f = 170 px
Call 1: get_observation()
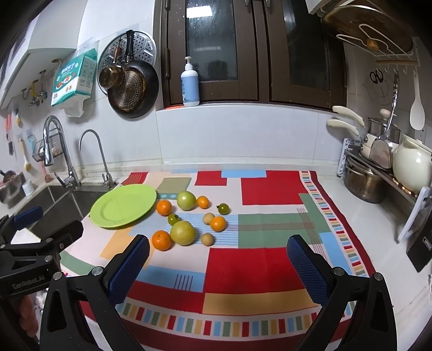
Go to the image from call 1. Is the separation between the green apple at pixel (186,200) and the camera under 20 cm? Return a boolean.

False

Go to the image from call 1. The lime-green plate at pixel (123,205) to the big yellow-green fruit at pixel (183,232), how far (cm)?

26.3 cm

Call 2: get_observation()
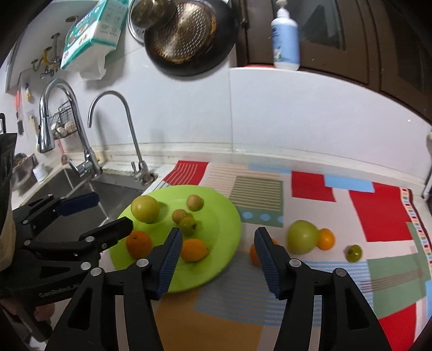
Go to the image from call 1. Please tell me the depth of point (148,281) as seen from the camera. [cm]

24.3 cm

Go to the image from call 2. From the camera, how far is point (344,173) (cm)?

33.2 cm

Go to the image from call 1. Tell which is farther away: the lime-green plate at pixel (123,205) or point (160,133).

Point (160,133)

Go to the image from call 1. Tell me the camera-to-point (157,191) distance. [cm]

52.4 cm

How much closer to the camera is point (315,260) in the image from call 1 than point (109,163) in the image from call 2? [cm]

47.0 cm

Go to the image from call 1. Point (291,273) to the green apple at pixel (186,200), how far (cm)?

29.2 cm

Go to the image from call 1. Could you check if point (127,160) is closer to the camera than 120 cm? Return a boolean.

True

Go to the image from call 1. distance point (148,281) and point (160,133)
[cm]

50.5 cm

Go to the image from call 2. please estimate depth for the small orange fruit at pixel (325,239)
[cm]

20.1 cm

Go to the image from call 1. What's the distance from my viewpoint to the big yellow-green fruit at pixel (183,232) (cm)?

30.8 cm

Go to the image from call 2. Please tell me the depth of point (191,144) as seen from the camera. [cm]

44.3 cm

